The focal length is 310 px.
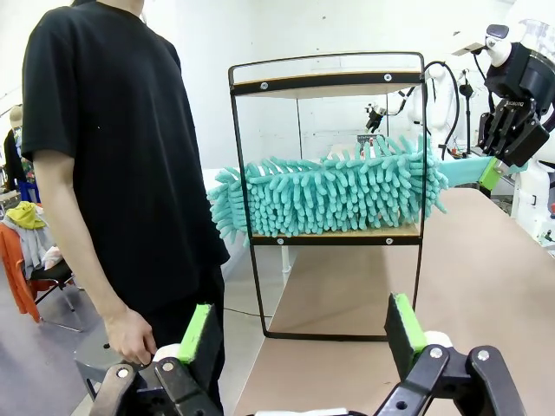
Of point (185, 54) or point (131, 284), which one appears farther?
point (185, 54)

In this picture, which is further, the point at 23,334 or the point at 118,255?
the point at 23,334

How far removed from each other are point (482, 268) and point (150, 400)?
625 mm

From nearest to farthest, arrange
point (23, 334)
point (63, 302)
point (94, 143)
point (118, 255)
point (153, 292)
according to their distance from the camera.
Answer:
point (94, 143), point (118, 255), point (153, 292), point (23, 334), point (63, 302)

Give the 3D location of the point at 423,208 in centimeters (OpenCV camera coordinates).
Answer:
(16.2, -0.5, 32.5)

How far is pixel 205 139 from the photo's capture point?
223.5 centimetres

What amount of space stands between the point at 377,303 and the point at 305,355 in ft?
0.524

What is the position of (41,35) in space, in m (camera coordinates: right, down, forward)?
(-0.348, -0.261, 0.309)

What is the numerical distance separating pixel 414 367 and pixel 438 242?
0.656 meters

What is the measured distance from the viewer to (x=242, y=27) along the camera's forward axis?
286.8cm

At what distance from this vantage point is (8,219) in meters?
1.465

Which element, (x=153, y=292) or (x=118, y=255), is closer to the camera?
(x=118, y=255)

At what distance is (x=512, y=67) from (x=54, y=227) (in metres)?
0.634

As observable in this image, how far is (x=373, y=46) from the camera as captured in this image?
9.790ft

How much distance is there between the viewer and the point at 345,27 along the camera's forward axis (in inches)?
117.21

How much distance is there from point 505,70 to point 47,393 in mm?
2017

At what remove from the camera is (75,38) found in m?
0.352

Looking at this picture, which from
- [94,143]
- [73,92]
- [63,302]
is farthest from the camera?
[63,302]

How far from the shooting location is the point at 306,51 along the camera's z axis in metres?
3.160

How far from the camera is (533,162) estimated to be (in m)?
0.769

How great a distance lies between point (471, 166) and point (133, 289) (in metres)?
0.534

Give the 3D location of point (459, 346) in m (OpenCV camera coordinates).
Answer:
(0.248, 0.183, 0.353)

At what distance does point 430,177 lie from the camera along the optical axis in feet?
1.020
